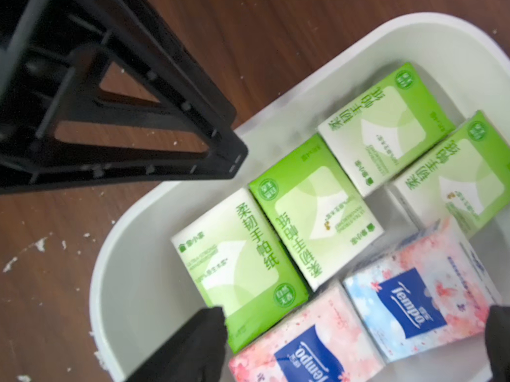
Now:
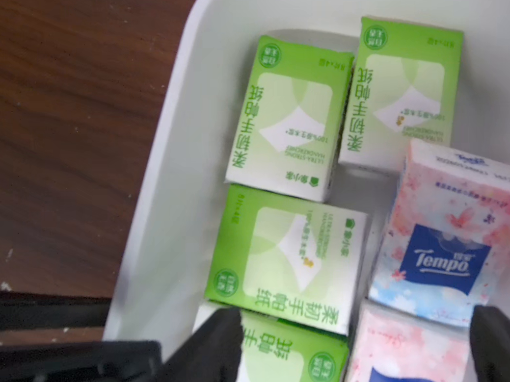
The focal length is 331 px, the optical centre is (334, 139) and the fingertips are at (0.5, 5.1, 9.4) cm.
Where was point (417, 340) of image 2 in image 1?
[354, 335]
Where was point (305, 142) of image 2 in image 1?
[383, 153]
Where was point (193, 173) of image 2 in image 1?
[304, 109]
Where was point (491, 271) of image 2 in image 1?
[433, 338]
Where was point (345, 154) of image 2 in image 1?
[401, 183]
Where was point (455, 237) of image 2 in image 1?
[431, 297]
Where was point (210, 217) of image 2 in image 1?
[288, 142]
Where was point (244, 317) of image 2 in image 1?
[262, 219]
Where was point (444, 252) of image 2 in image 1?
[416, 300]
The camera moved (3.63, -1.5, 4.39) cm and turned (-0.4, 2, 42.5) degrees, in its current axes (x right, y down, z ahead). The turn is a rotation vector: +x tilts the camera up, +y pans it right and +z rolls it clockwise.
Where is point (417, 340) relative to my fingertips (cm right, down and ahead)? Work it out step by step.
Same point in image 1: (354, 335)
Lens distortion: small
With the camera's turn undone = (354, 335) rotated by (0.4, -2, -42.5) degrees = (468, 270)
Parallax in y = 270 − 340 = -70 px
Pixels from centre = 270 − 139 = 131 px
Depth = (focal length × move down − pixels from centre × move ahead) / parallax = (331 × (-1.5) − 131 × 4.39) / (-70) = (-496.5 − 575.09) / (-70) = -1071.59 / (-70) = 15.3 cm
Right of the camera ≈ 3.8 cm
Down from the camera ≈ 8.7 cm
From the fingertips = (right, down, depth) − fingertips = (3.8, 8.7, 15.3) − (0.5, 5.1, 9.4) = (3.3, 3.6, 5.9) cm
Between the fingers? no
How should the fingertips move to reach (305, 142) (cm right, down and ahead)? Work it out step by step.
Same point in image 1: (383, 153)
Lens distortion: small
With the camera's turn undone = (383, 153) rotated by (0.4, -2, -42.5) degrees = (368, 118)
Parallax in x = 368 − 305 = 63 px
Pixels from centre = 368 − 334 = 34 px
Depth = (focal length × move right − pixels from centre × move ahead) / parallax = (331 × 3.63 − 34 × 4.39) / 63 = (1201.53 − 149.26) / 63 = 1052.27 / 63 = 16.7 cm
Right of the camera = (x − centre x) × depth / focal length = (305 − 334) × 16.7 / 331 = -1.5 cm
Down from the camera = (y − centre y) × depth / focal length = (142 − 139) × 16.7 / 331 = 0.2 cm
From the fingertips = (right, down, depth) − fingertips = (-1.5, 0.2, 16.7) − (0.5, 5.1, 9.4) = (-2.0, -4.9, 7.3) cm
Between the fingers? no
